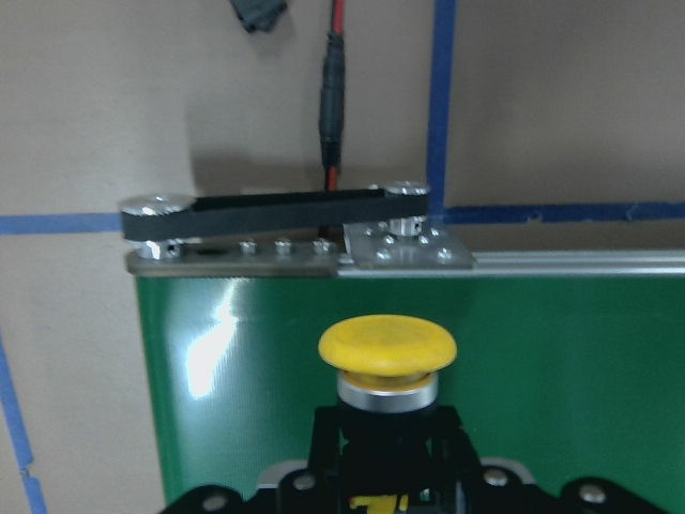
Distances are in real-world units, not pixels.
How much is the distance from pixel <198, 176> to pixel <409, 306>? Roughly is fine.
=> About 13 centimetres.
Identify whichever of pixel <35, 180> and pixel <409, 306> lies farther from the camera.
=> Pixel <35, 180>.
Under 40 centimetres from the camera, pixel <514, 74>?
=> Yes.
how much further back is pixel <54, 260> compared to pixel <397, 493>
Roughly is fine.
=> About 12 centimetres.
